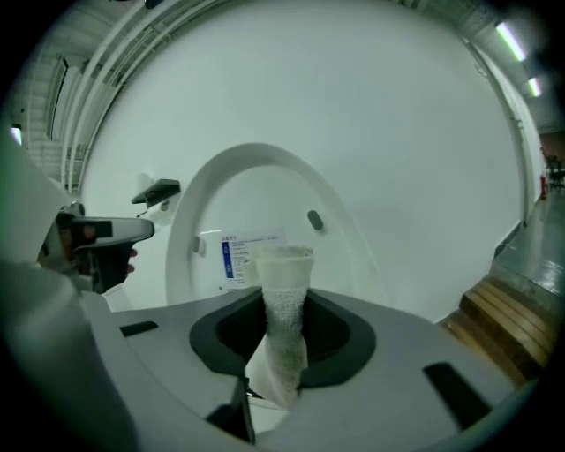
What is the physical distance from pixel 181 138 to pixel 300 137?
0.49m

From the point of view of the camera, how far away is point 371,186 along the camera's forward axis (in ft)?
1.15

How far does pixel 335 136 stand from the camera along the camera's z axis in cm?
34.4

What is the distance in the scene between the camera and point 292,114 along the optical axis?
1.147 ft

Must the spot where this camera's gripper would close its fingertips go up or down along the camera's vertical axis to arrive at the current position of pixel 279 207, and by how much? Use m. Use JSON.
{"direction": "up", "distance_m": 0.083}

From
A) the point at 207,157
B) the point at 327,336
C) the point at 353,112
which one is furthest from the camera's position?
the point at 207,157

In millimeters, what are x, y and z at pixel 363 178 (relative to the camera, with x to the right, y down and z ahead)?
(234, -132, 352)

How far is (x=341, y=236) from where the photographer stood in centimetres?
23.0

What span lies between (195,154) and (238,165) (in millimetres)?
311

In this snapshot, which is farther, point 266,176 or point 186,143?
point 186,143

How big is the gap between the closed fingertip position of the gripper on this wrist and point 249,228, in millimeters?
179

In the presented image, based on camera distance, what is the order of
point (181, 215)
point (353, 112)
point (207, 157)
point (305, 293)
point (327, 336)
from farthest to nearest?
point (207, 157) → point (353, 112) → point (181, 215) → point (305, 293) → point (327, 336)

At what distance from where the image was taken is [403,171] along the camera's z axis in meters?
0.32

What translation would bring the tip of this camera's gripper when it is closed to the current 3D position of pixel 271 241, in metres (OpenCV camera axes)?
(-0.018, -0.017, 0.153)

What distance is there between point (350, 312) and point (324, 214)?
193mm

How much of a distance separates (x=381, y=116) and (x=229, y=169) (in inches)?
19.39

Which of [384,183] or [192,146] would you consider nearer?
[384,183]

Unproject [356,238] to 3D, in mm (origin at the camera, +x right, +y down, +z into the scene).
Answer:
(119, 26, 205)

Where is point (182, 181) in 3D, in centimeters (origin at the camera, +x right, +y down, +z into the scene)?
(-41.1, -16.9, 45.1)

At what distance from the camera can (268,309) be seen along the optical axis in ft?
0.30

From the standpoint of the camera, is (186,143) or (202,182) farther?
(186,143)

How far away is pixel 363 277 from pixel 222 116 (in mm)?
631

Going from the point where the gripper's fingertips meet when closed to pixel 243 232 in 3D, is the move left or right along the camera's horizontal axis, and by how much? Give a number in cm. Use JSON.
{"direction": "left", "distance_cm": 7.8}

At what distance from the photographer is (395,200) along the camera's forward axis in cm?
34.3

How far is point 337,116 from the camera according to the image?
13.00 inches

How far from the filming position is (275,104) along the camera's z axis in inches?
13.78

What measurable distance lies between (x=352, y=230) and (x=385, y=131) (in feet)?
1.25
